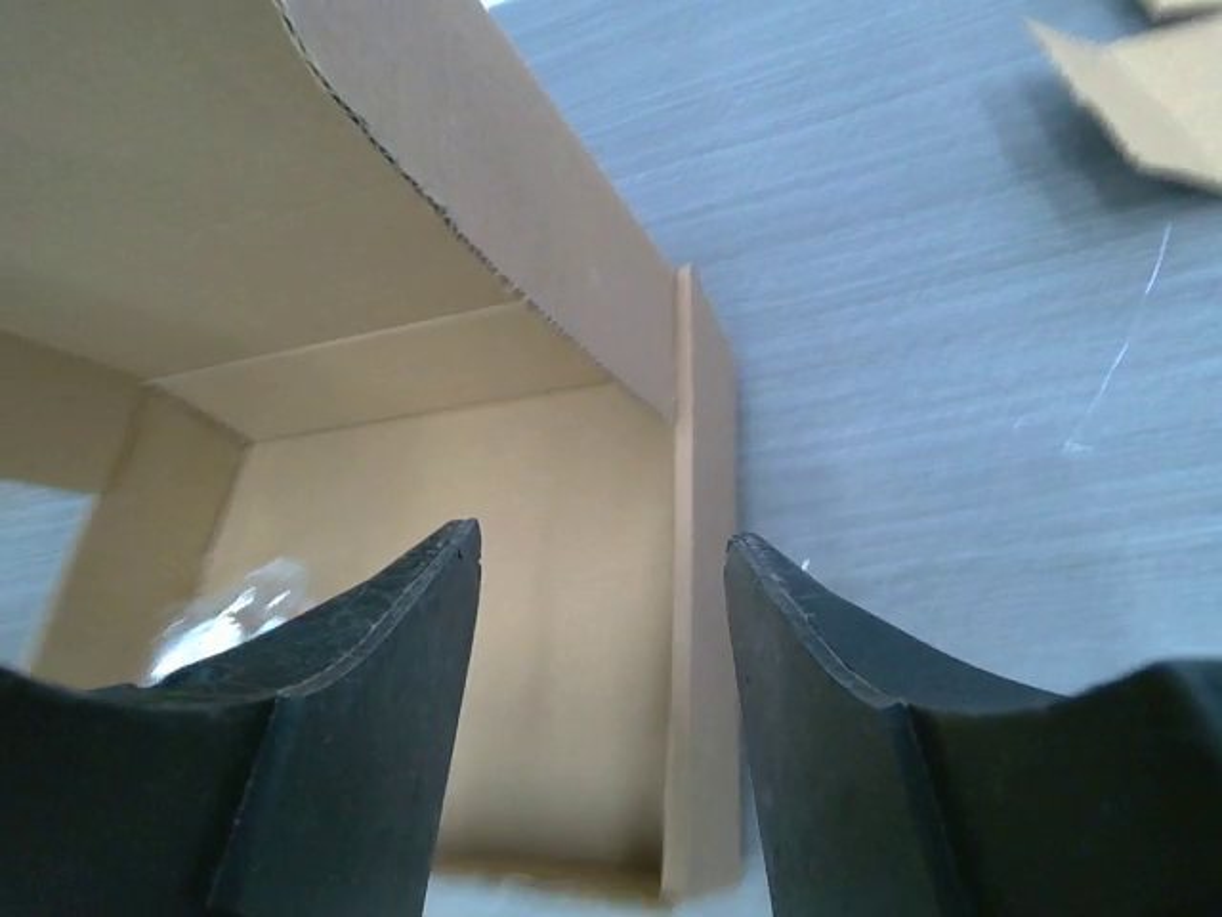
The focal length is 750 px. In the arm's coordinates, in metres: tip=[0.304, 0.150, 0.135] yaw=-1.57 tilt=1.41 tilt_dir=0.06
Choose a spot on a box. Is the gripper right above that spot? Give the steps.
Box: at (337, 304)
Where the gripper would land: (680, 624)
Gap right in the image ≈ -0.110 m
Gap up in the image ≈ 0.118 m
Image right, in the arm's axes = (cos(yaw), sin(yaw)) = (cos(-1.57), sin(-1.57)) = (0.001, -1.000)
Image up, in the arm's axes = (-sin(yaw), cos(yaw)) = (1.000, 0.001)
Move = gap right × image right + gap up × image up = -0.110 × (0.001, -1.000) + 0.118 × (1.000, 0.001) = (0.118, 0.110) m
Target = tip + move = (0.304, 0.150) + (0.118, 0.110) = (0.422, 0.260) m
Distance to move = √(0.118² + 0.110²) = 0.161 m
Lined up (within 0.02 m)? 0.161 ≥ 0.02, so no
